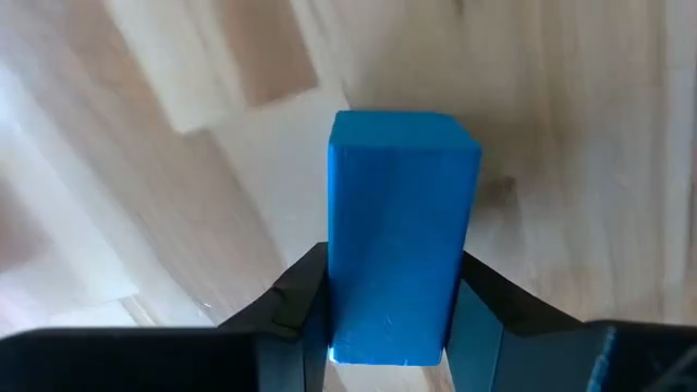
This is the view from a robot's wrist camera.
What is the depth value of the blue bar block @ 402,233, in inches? 2.8
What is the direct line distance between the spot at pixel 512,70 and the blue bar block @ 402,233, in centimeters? 4.9
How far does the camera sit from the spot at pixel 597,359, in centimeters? 4.1
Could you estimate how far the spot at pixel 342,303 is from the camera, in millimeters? 80
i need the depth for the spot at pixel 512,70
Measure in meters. 0.084
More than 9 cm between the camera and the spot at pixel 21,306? yes
